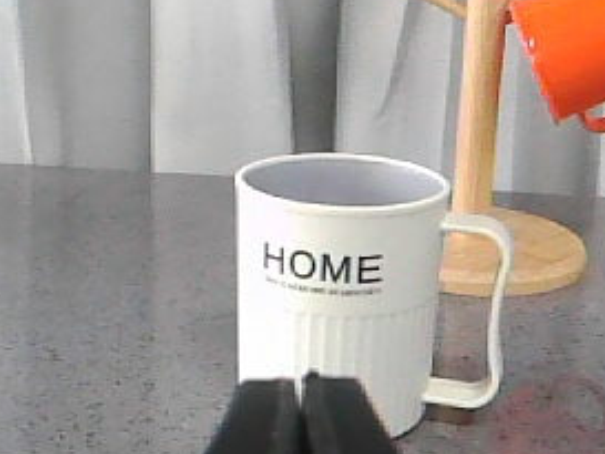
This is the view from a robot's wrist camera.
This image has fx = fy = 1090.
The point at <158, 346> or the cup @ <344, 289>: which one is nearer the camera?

The cup @ <344, 289> is nearer.

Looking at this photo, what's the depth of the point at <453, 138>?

Roughly 75.9 cm.

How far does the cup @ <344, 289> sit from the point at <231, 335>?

The distance is about 13.5 cm.

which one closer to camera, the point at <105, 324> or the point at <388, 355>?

I'd say the point at <388, 355>.

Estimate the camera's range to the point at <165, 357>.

The depth is 49.0 cm.

